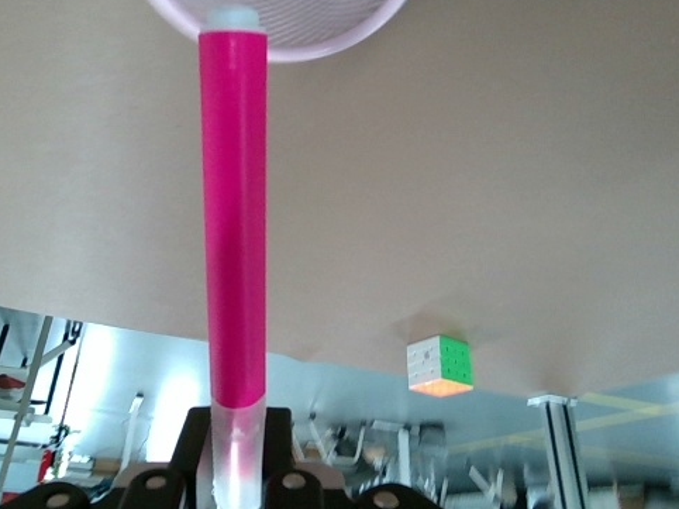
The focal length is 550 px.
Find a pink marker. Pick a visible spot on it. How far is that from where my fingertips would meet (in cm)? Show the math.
Where the fingertips would meet: at (237, 439), depth: about 16.4 cm
Pink marker: at (231, 40), depth: about 10.4 cm
Forward = object depth - fingertip depth = 10.4 - 16.4 = -6.0 cm
Right of the fingertips: about 0.3 cm
Down from the fingertips: about -9.9 cm
Straight-line distance = sqrt(forward^2 + right^2 + down^2) = sqrt((-6.0)^2 + 0.3^2 + (-9.9)^2) = 11.6 cm
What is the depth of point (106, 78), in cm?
33.6
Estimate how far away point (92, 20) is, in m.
0.297
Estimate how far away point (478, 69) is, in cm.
31.4
